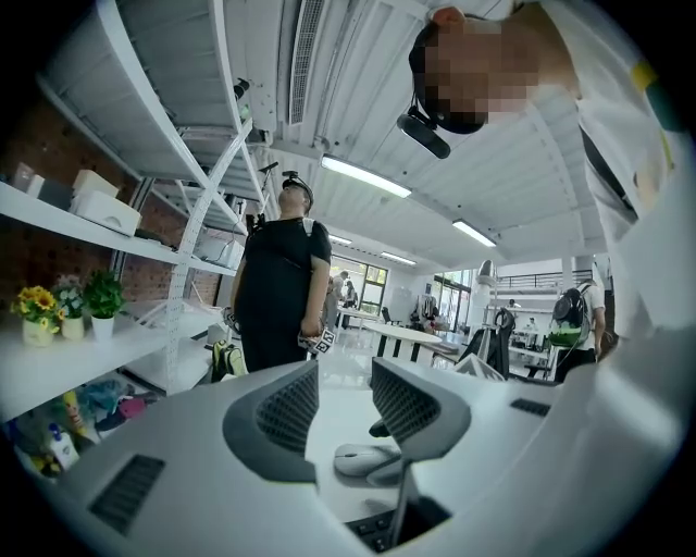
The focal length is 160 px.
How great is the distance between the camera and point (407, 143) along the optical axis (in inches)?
60.87

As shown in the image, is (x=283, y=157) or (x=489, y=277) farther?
(x=283, y=157)

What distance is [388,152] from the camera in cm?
176.1

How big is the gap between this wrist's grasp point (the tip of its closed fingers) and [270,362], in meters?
0.88

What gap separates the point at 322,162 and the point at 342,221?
2.25 m

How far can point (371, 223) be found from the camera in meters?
3.72

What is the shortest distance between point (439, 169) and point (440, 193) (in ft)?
1.67

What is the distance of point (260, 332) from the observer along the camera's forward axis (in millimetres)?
765

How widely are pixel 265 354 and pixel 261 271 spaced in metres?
0.44

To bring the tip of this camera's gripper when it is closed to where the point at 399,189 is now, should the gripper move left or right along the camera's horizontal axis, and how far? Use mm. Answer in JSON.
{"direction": "right", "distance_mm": 664}

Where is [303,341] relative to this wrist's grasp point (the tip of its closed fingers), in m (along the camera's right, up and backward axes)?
(-0.222, -0.251, -0.646)

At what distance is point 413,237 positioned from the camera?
389.7 centimetres

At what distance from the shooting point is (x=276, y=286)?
2.562 feet

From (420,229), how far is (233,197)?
348.9cm

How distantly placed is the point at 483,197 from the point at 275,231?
2890 millimetres

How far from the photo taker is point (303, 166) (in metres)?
2.25

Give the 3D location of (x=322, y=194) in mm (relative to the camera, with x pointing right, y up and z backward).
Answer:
(-496, 1648, -2958)

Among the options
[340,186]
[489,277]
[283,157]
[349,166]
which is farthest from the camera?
[340,186]

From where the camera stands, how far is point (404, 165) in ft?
6.28

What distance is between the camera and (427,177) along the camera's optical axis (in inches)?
78.68

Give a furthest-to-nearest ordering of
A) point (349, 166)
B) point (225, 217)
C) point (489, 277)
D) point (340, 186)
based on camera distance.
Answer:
point (340, 186) → point (349, 166) → point (225, 217) → point (489, 277)

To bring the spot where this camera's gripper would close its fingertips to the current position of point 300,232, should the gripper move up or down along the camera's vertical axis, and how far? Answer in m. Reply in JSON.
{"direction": "up", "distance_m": 0.311}

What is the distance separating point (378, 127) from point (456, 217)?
2075 mm

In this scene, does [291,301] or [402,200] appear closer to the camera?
[291,301]

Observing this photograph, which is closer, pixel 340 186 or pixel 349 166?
pixel 349 166

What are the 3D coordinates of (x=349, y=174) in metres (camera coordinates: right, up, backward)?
(0.020, 1.283, -1.816)

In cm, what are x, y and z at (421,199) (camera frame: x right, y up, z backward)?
(118.7, 128.2, -236.9)
